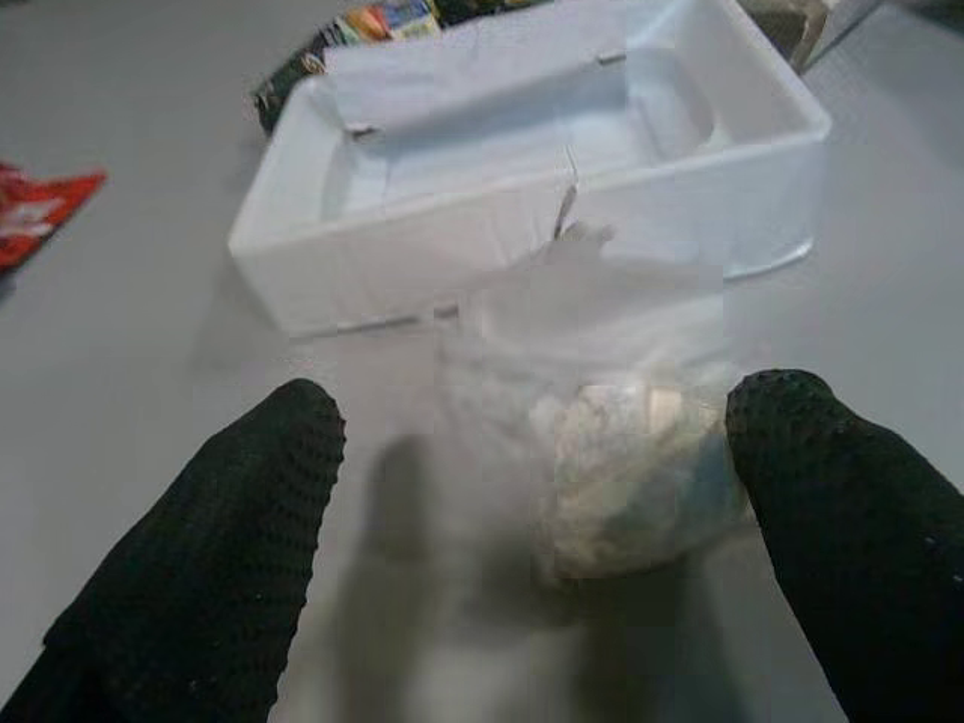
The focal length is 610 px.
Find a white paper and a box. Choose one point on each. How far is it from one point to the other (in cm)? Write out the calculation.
White paper: at (389, 83), depth ≈ 20.3 cm
Box: at (449, 222), depth ≈ 14.7 cm
Difference in the image plane ≈ 6.3 cm
Depth difference = 20.3 - 14.7 = 5.6 cm
Straight-line distance = √(difference in the image plane² + depth difference²) = √(6.3² + 5.6²) = 8.4 cm
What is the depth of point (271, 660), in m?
0.072
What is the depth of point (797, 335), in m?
0.139
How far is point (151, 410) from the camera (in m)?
0.173
